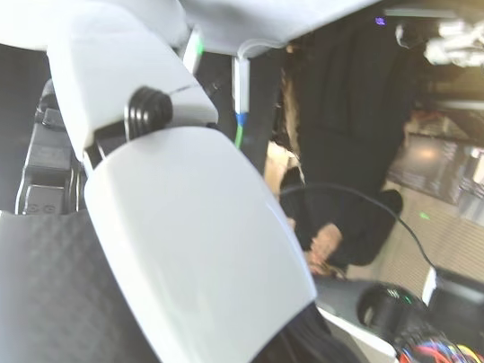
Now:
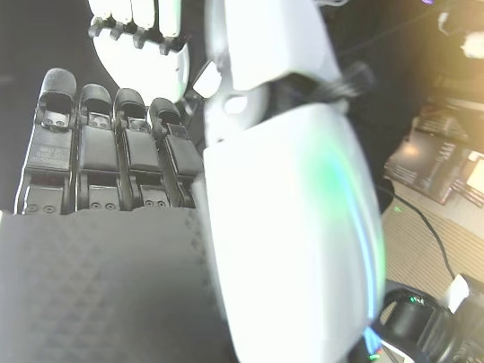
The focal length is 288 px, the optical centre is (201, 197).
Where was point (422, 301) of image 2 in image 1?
[396, 294]
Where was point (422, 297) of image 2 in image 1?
[396, 291]
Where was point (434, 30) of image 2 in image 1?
[395, 46]
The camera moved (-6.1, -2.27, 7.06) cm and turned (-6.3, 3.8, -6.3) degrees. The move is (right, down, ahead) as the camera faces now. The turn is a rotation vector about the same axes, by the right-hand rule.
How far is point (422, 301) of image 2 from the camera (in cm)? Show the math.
In image 1: (396, 294)
Lens distortion: too large to triangulate
Estimated depth ≈ 40.1 cm
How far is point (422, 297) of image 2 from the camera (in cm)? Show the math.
In image 1: (396, 291)
Lens distortion: too large to triangulate
Estimated depth ≈ 40.5 cm
